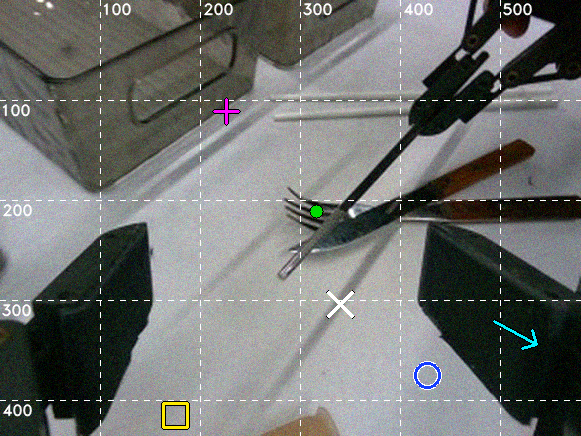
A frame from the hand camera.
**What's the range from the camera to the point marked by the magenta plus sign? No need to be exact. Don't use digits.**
two hundred seventy-nine millimetres

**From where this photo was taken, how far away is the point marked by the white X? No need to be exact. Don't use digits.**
two hundred seven millimetres

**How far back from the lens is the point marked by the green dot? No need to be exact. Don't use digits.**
two hundred thirty-four millimetres

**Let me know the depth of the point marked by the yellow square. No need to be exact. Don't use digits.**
one hundred sixty-two millimetres

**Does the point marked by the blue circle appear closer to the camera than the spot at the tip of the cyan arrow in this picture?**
nope

